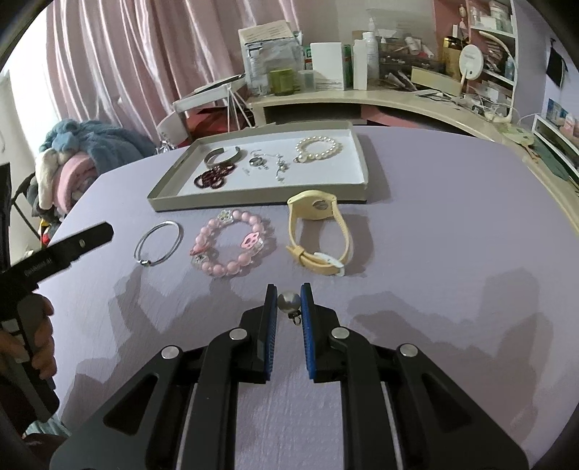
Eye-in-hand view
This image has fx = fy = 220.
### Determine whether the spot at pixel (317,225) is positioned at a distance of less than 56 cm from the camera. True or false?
true

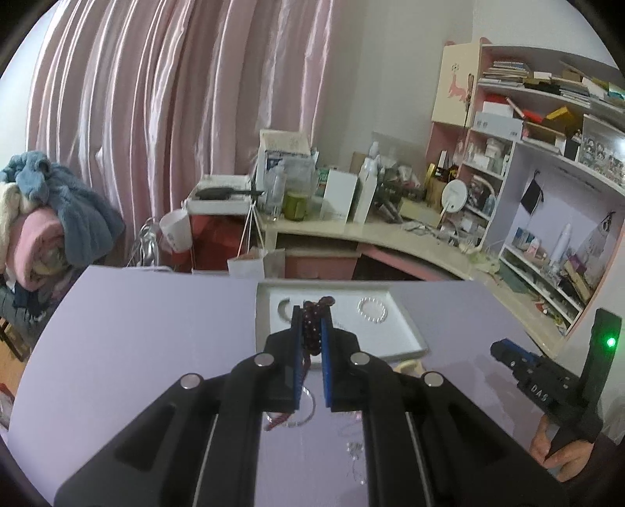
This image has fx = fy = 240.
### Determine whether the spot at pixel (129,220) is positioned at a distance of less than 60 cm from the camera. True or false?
false

